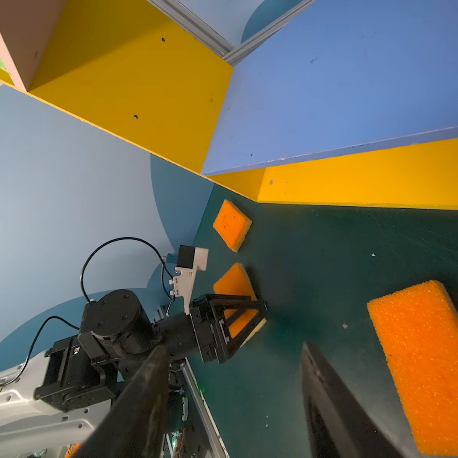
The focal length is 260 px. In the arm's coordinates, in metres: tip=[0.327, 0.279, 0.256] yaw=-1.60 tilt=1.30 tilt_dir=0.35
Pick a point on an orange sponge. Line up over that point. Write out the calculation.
Orange sponge: pixel (457, 412)
Where the gripper would land: (452, 383)
Error right in the picture: about -0.006 m
Error up in the picture: about -0.017 m
Picture right, in the arm's axes = (cos(yaw), sin(yaw)) = (cos(-1.60), sin(-1.60)) = (-0.029, -1.000)
Picture up, in the arm's axes = (-sin(yaw), cos(yaw)) = (1.000, -0.029)
Move = error right * picture right + error up * picture up = -0.006 * (-0.029, -1.000) + (-0.017) * (1.000, -0.029) = (-0.017, 0.006) m
Target = tip + move = (0.327, 0.279) + (-0.017, 0.006) = (0.310, 0.285) m
Length of the move = sqrt((-0.017)^2 + 0.006^2) = 0.018 m
Lined up before moving (within 0.02 m)? 0.018 < 0.02, so yes
